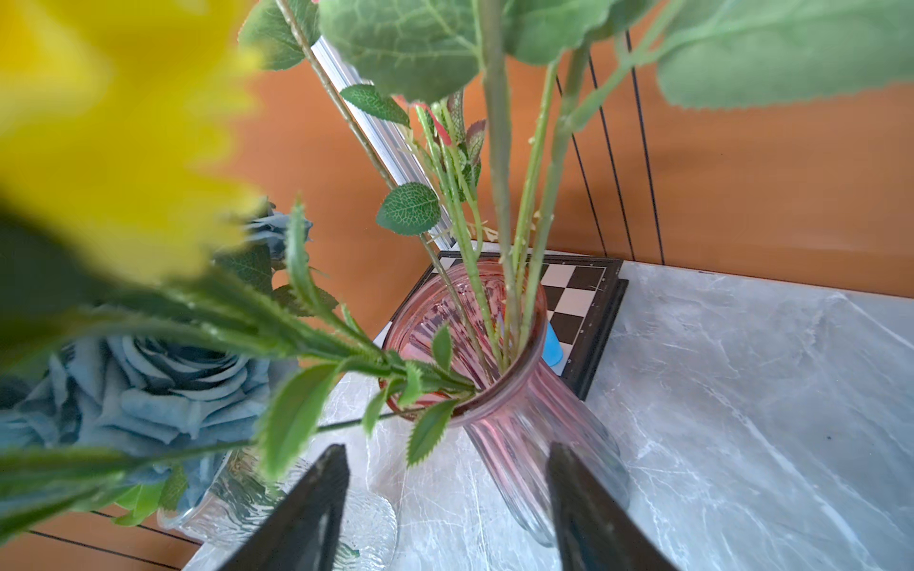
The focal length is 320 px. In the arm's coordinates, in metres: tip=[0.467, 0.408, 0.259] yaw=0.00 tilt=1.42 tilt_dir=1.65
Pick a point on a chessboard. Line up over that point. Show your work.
Chessboard: at (583, 302)
Where the gripper would land: below the picture
Offset right in the picture ≈ 0.067 m
Offset up in the picture ≈ 0.230 m
Picture right, in the arm's axes = (cos(yaw), sin(yaw)) = (cos(0.00), sin(0.00)) = (1.000, 0.000)
Picture up, in the arm's axes = (-sin(yaw), cos(yaw)) = (0.000, 1.000)
Move = offset right × picture right + offset up × picture up = 0.067 × (1.000, 0.000) + 0.230 × (0.000, 1.000) = (0.067, 0.230) m
New position = tip + move = (0.467, 0.408) + (0.067, 0.230) = (0.534, 0.638) m
Distance to move = √(0.067² + 0.230²) = 0.240 m
Lined up already (within 0.02 m)? 0.240 ≥ 0.02, so no
